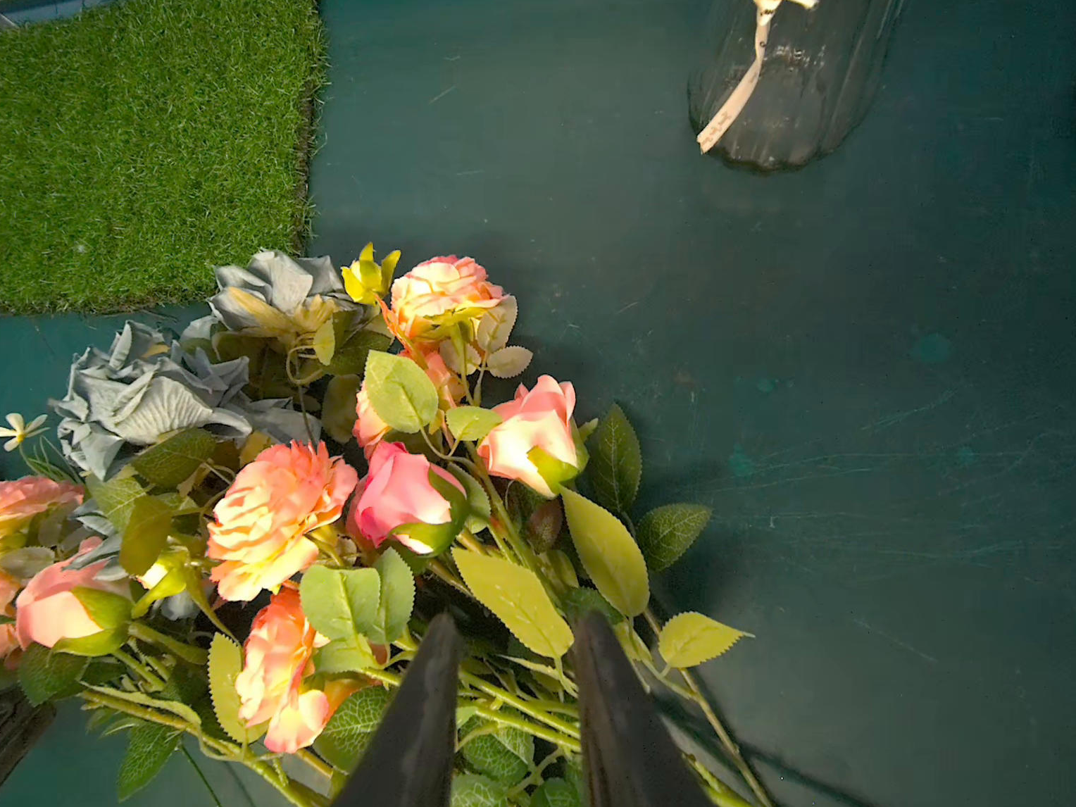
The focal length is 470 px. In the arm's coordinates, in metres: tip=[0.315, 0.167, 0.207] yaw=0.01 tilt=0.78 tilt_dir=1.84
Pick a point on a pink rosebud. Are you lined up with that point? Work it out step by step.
Pink rosebud: at (538, 414)
Going straight down, the gripper lands at: (596, 576)
Gap right in the image ≈ -0.025 m
Gap up in the image ≈ 0.079 m
Image right, in the arm's axes = (cos(yaw), sin(yaw)) = (cos(0.01), sin(0.01)) = (1.000, 0.010)
Image up, in the arm's axes = (-sin(yaw), cos(yaw)) = (-0.010, 1.000)
Move = gap right × image right + gap up × image up = -0.025 × (1.000, 0.010) + 0.079 × (-0.010, 1.000) = (-0.026, 0.079) m
New position = tip + move = (0.315, 0.167) + (-0.026, 0.079) = (0.289, 0.246) m
Length of the move = √((-0.026)² + 0.079²) = 0.083 m
Lined up (within 0.02 m)? 0.083 ≥ 0.02, so no
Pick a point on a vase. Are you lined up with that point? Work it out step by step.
Vase: at (782, 138)
Going straight down, the gripper lands at: (596, 576)
Gap right in the image ≈ 0.114 m
Gap up in the image ≈ 0.219 m
Image right, in the arm's axes = (cos(yaw), sin(yaw)) = (cos(0.01), sin(0.01)) = (1.000, 0.010)
Image up, in the arm's axes = (-sin(yaw), cos(yaw)) = (-0.010, 1.000)
Move = gap right × image right + gap up × image up = 0.114 × (1.000, 0.010) + 0.219 × (-0.010, 1.000) = (0.112, 0.220) m
New position = tip + move = (0.315, 0.167) + (0.112, 0.220) = (0.427, 0.387) m
Length of the move = √(0.112² + 0.220²) = 0.247 m
Lined up (within 0.02 m)? 0.247 ≥ 0.02, so no
